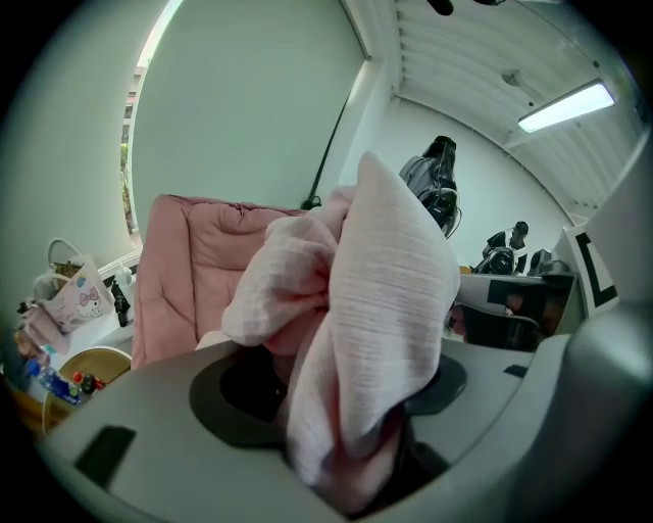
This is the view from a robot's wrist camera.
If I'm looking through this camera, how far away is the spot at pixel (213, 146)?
0.56 meters
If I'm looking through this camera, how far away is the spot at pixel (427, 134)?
1.75 meters
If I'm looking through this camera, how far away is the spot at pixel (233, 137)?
0.62 meters
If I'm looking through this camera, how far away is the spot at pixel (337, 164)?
1.62 meters
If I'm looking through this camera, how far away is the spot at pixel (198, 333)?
0.40 meters
